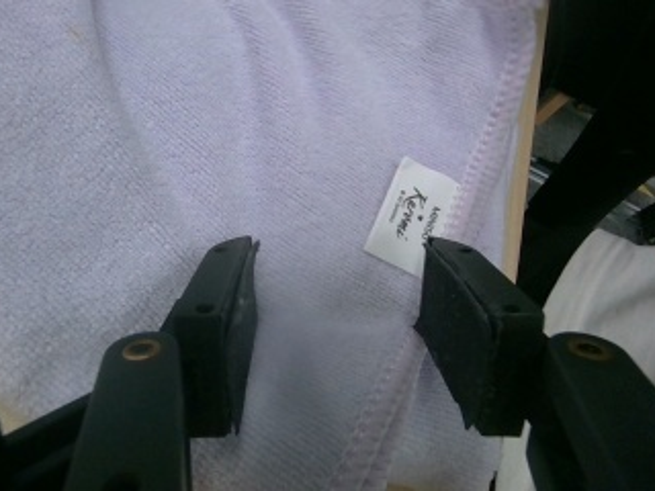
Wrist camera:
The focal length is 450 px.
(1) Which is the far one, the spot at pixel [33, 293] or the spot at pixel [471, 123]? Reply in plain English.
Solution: That would be the spot at pixel [471, 123].
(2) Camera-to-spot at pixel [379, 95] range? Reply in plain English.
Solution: It's 17.1 cm away.
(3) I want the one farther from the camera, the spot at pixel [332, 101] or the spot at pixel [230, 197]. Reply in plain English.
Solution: The farther one is the spot at pixel [332, 101].
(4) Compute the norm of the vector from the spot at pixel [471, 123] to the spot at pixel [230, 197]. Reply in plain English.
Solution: About 10.2 cm, straight-line.
